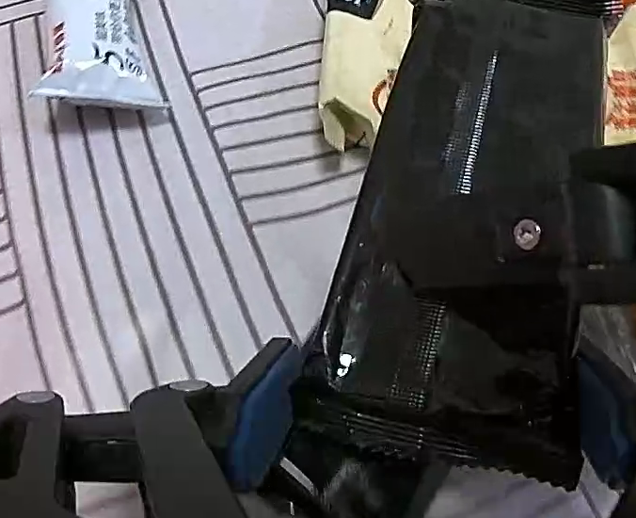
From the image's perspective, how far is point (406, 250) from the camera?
139mm

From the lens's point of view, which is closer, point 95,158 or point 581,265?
point 581,265

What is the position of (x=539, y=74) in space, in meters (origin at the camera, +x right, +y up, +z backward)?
(0.051, 0.042, -0.152)

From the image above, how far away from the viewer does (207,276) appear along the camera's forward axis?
21.7 centimetres

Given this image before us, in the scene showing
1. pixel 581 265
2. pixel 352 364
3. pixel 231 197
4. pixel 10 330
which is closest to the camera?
pixel 581 265

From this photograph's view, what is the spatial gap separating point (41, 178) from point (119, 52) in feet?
0.168

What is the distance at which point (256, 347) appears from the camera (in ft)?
0.682

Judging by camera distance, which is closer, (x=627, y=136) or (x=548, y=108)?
(x=548, y=108)

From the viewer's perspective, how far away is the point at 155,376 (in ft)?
0.663

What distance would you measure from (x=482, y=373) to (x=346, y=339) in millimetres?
28

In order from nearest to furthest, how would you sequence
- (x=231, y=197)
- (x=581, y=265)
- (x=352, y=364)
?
(x=581, y=265), (x=352, y=364), (x=231, y=197)

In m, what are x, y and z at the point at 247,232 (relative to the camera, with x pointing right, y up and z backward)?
(-0.023, 0.008, -0.225)

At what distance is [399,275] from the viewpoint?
0.142 meters

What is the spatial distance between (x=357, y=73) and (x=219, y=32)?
7.4 cm

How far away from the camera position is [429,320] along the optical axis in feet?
0.456

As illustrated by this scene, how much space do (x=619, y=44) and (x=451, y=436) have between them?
0.157 m

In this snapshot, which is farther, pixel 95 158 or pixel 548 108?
pixel 95 158

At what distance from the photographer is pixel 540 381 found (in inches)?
5.16

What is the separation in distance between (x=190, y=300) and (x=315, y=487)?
75 mm

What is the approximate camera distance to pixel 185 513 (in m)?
0.074

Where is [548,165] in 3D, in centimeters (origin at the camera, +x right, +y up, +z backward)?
(4.9, 2.0, -14.3)

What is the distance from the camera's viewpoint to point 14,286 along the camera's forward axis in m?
0.212

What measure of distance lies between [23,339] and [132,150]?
0.076 m
